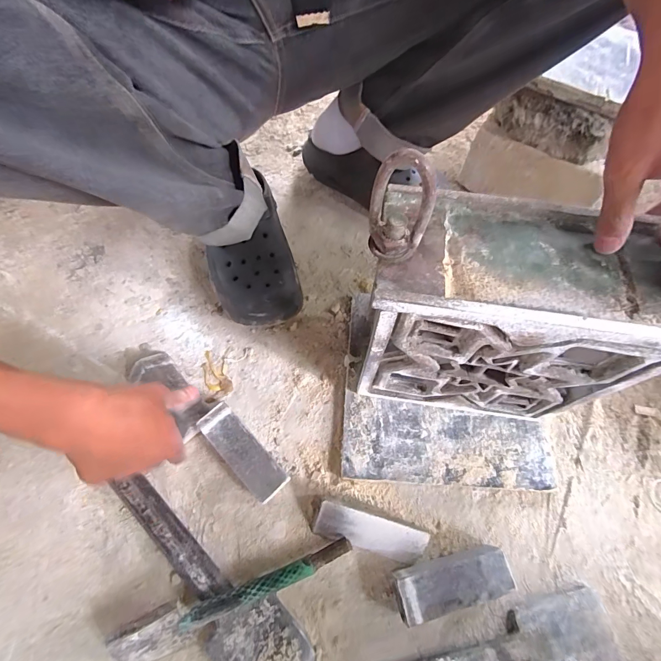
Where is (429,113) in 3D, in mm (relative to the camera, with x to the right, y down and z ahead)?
(126, -276, 453)

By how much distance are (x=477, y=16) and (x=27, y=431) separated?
527 mm

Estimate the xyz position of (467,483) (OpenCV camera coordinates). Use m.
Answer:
(0.158, 0.177, 0.410)

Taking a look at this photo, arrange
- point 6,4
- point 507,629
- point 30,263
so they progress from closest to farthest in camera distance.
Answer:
point 6,4, point 507,629, point 30,263

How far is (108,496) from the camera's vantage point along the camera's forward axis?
1.306 feet

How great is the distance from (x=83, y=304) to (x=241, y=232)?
0.267 meters

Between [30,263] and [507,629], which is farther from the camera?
[30,263]

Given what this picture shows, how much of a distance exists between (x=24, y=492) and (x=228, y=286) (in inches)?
12.55

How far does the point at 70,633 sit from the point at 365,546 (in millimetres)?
307

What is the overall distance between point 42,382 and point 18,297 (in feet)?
1.189

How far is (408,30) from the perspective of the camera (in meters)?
0.356

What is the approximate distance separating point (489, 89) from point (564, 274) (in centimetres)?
26.1

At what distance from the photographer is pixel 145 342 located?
48.2 cm

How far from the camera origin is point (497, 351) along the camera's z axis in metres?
0.297

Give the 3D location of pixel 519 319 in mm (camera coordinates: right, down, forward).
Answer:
(129, -8, 243)

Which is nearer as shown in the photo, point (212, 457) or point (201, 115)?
point (201, 115)

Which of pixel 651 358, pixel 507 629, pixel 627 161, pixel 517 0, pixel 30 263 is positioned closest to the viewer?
pixel 627 161

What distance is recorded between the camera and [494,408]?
42.1cm

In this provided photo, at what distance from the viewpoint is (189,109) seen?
32.7 cm

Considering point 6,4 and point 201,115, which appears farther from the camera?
point 201,115

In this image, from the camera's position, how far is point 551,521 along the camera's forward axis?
41.1 centimetres

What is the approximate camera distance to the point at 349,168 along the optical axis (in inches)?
21.78

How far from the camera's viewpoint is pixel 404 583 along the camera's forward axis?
0.350m
